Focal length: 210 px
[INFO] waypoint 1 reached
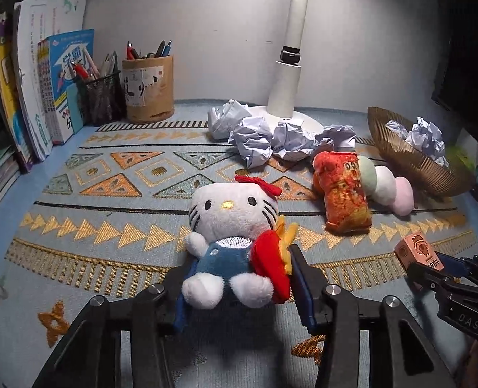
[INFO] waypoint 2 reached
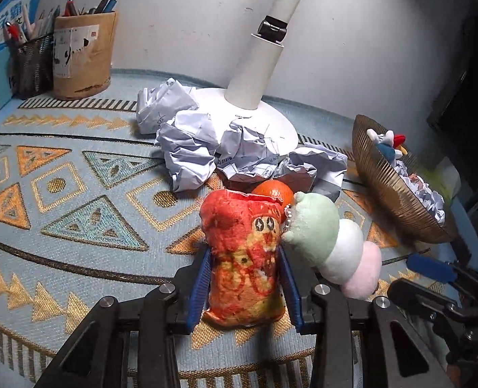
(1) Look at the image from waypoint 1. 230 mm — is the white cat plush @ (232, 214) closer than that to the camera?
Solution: Yes
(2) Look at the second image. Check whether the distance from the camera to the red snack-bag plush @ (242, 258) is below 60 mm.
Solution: No
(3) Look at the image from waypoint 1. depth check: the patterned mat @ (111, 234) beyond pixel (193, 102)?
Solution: No
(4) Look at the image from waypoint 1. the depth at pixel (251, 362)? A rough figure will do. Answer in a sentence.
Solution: The distance from the camera to pixel (251, 362) is 99 mm.
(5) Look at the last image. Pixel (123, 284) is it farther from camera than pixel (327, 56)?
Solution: No
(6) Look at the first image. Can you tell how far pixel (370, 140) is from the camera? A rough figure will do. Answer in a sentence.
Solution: The range from the camera to pixel (370, 140) is 379 mm.
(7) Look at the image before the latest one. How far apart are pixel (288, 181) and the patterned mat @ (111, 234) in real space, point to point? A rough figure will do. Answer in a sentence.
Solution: Between pixel (288, 181) and the patterned mat @ (111, 234), the distance is 199 mm.
